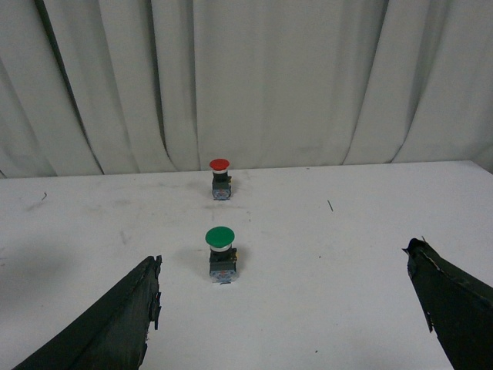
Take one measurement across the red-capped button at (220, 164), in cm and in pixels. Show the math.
True size ≈ 3.6 cm
Endpoints: (209, 164), (229, 164)
Apparent size = 229 - 209 = 20 px
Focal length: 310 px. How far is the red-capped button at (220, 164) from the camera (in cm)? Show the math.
Depth = focal length × true size / apparent size = 310 × 3.6 / 20 = 55.8 cm
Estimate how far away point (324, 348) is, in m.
0.343
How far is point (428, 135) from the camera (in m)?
0.665
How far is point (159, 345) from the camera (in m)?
0.352
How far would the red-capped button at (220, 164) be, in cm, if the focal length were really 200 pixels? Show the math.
Depth = focal length × true size / apparent size = 200 × 3.6 / 20 = 36.0 cm
